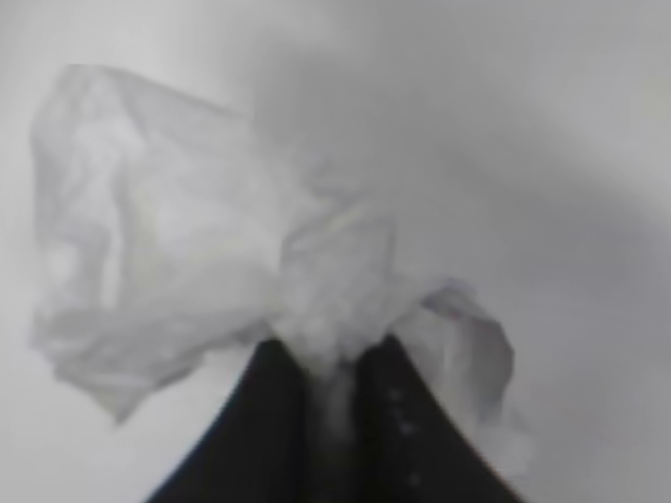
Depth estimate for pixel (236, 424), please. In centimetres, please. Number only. 9.4
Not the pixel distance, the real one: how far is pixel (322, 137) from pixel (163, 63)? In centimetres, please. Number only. 5.7
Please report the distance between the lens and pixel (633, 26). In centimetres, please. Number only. 26.3
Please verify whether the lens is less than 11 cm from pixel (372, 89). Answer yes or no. no
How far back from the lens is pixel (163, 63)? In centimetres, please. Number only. 26.9
